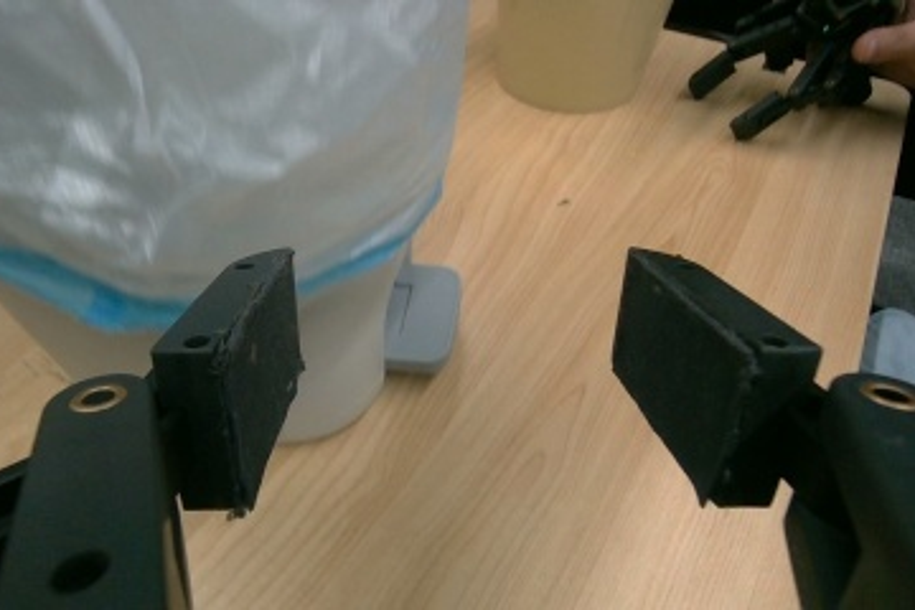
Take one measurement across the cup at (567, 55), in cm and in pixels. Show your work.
True span ≈ 12.5 cm
Edge pixels: (499, 55), (646, 55)
Span in the image = 646 - 499 = 147 px
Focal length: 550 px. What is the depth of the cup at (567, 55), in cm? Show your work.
Depth = focal length * true span / span in the image = 550 * 12.5 / 147 = 46.8 cm
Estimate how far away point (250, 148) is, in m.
0.120
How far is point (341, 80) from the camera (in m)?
0.123
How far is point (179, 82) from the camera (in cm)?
11.3
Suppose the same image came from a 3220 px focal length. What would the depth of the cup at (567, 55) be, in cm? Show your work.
Depth = focal length * true span / span in the image = 3220 * 12.5 / 147 = 273.8 cm
